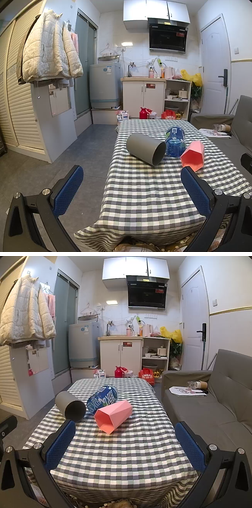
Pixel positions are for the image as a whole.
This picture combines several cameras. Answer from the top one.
**Question:** camera to the checked tablecloth at pixel (152,193) distance pls
Use mm. Reply in plain English.
**Answer:** About 220 millimeters.

**Question:** Camera distance of the pink faceted cup at pixel (193,155), in mm? Reply in plain English.
**Answer:** Approximately 267 millimeters.

**Question:** Check whether the distance from the camera to the grey cup at pixel (145,148) exceeds 600 millimeters. True or false?
**Answer:** false

**Question:** Which is the closer of the two, the point at (68,194) or the point at (132,39)? Reply in plain English.
**Answer:** The point at (68,194), it seems.

**Question:** Distance to the point at (133,66) exceeds distance to the point at (124,134) by how much, in mm? Reply in plain English.
**Answer:** 1606 millimeters.

